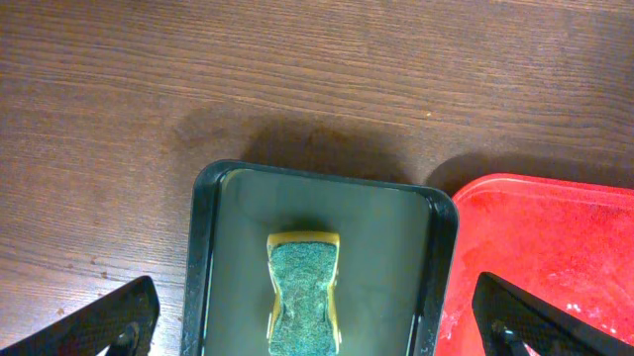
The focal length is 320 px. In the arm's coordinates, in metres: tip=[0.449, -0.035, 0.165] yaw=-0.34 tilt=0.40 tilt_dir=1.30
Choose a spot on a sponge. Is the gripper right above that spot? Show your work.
Sponge: at (302, 335)
Going straight down, the gripper lands at: (323, 209)
Error right in the picture ≈ -0.014 m
Error up in the picture ≈ -0.094 m
Picture right, in the arm's axes = (cos(yaw), sin(yaw)) = (cos(-0.34), sin(-0.34)) = (0.943, -0.333)
Picture up, in the arm's axes = (-sin(yaw), cos(yaw)) = (0.333, 0.943)
Move = error right · picture right + error up · picture up = -0.014 · (0.943, -0.333) + (-0.094) · (0.333, 0.943) = (-0.045, -0.084) m
Target = tip + move = (0.449, -0.035) + (-0.045, -0.084) = (0.404, -0.119) m
Length of the move = √((-0.045)² + (-0.084)²) = 0.095 m
Lined up (within 0.02 m)? 0.095 ≥ 0.02, so no
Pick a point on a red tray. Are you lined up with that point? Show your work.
Red tray: at (547, 232)
Going straight down, the gripper lands at: (323, 209)
Error right in the picture ≈ 0.186 m
Error up in the picture ≈ -0.019 m
Picture right, in the arm's axes = (cos(yaw), sin(yaw)) = (cos(-0.34), sin(-0.34)) = (0.943, -0.333)
Picture up, in the arm's axes = (-sin(yaw), cos(yaw)) = (0.333, 0.943)
Move = error right · picture right + error up · picture up = 0.186 · (0.943, -0.333) + (-0.019) · (0.333, 0.943) = (0.169, -0.080) m
Target = tip + move = (0.449, -0.035) + (0.169, -0.080) = (0.618, -0.115) m
Length of the move = √(0.169² + (-0.080)²) = 0.187 m
Lined up (within 0.02 m)? 0.187 ≥ 0.02, so no
